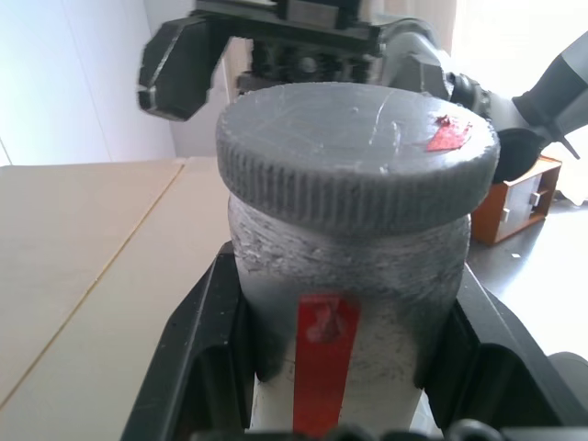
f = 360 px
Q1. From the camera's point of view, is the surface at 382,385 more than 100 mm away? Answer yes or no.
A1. no

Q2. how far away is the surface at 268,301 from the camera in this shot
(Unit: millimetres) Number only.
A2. 62

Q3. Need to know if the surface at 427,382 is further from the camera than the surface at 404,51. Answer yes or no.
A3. no

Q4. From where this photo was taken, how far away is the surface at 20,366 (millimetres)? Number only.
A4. 264

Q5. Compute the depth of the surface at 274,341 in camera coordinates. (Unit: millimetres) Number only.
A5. 67

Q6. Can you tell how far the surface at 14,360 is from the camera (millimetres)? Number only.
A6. 269

